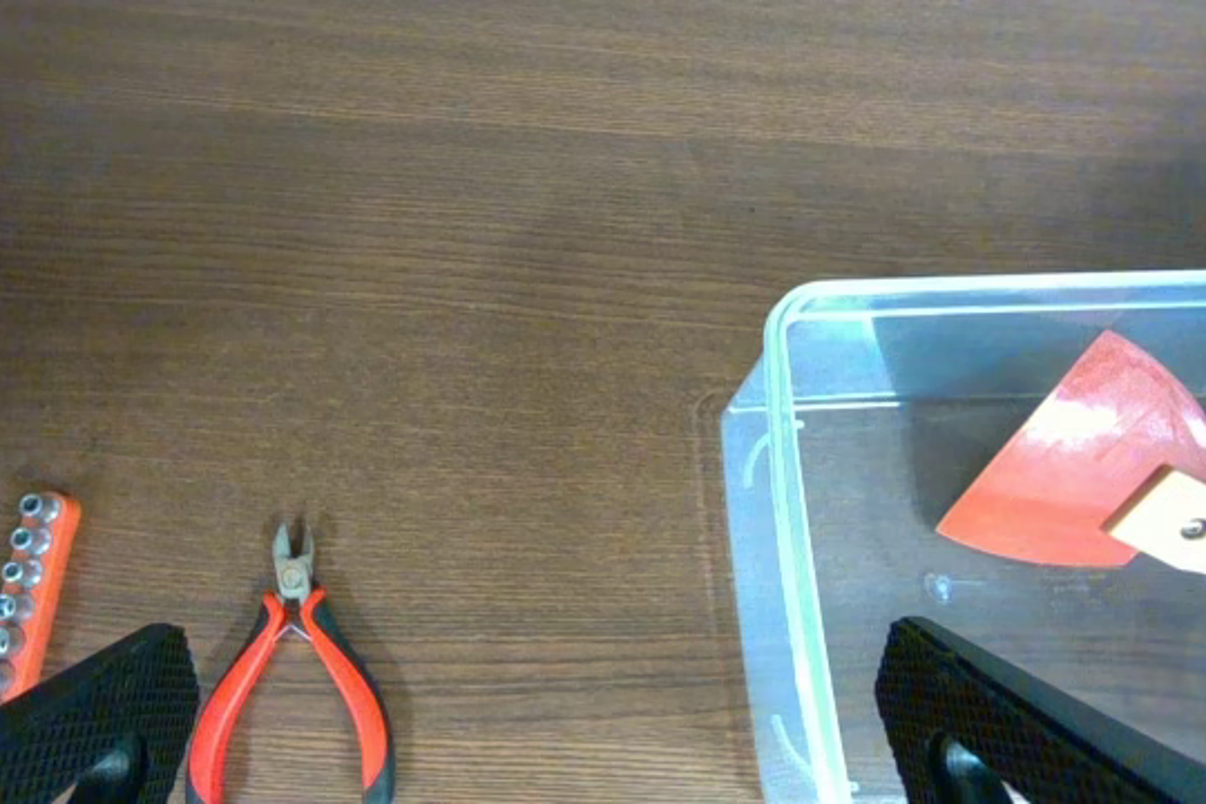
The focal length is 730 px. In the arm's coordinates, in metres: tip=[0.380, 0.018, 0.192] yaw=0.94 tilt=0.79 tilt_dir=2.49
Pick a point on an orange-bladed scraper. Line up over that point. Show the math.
Orange-bladed scraper: pixel (1117, 427)
Going straight down, the gripper lands at: (528, 658)
Error right in the picture ≈ 0.222 m
Error up in the picture ≈ 0.086 m
Picture right, in the arm's axes = (cos(yaw), sin(yaw)) = (cos(0.94), sin(0.94)) = (0.590, 0.808)
Picture up, in the arm's axes = (-sin(yaw), cos(yaw)) = (-0.808, 0.590)
Move = error right × picture right + error up × picture up = 0.222 × (0.590, 0.808) + 0.086 × (-0.808, 0.590) = (0.061, 0.230) m
Goal = tip + move = (0.380, 0.018) + (0.061, 0.230) = (0.441, 0.248) m
Length of the move = √(0.061² + 0.230²) = 0.238 m
Lined up before the move (within 0.02 m)? 0.238 ≥ 0.02, so no
